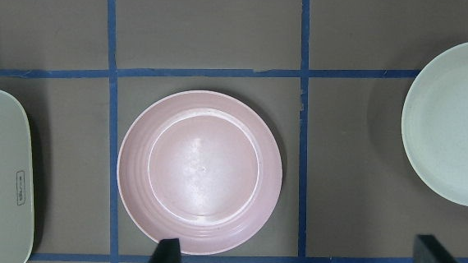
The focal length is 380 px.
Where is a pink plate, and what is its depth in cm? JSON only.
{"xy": [199, 174], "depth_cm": 48.9}
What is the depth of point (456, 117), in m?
0.478
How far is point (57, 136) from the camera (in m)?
0.491
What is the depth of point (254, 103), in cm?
48.7
